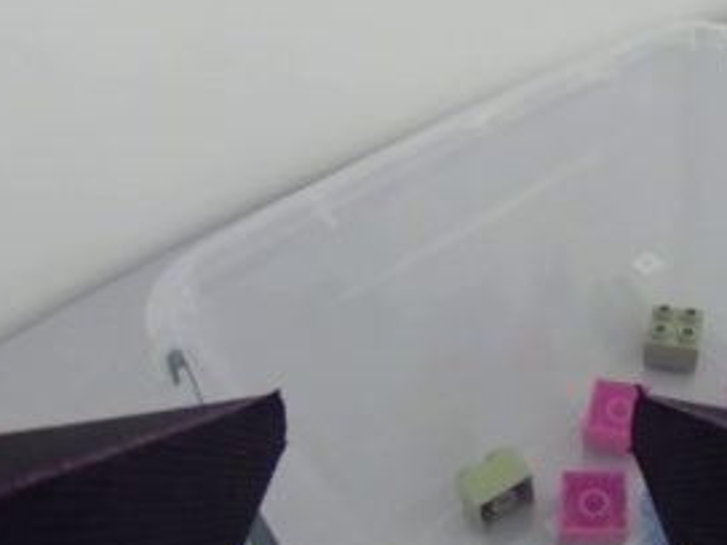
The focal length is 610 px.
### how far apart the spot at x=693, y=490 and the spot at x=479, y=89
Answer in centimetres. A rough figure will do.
56 centimetres

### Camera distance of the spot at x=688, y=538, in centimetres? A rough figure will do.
8 centimetres

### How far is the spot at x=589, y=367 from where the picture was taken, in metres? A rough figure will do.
0.33 metres

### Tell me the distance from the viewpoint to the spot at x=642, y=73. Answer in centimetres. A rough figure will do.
25 centimetres

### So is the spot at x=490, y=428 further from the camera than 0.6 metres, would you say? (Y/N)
N

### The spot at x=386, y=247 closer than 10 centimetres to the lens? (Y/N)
N

